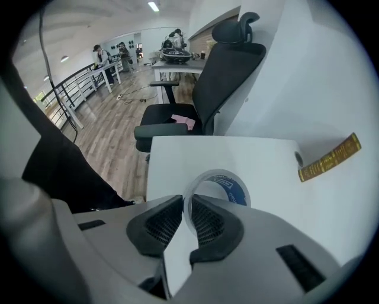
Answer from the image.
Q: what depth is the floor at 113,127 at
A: 115.5 cm, roughly.
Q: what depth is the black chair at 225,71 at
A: 32.7 cm, roughly.
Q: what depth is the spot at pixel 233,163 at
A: 18.1 cm, roughly.
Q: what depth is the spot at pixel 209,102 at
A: 45.6 cm, roughly.
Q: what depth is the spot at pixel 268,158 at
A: 19.7 cm, roughly.
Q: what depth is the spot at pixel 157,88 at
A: 86.9 cm, roughly.
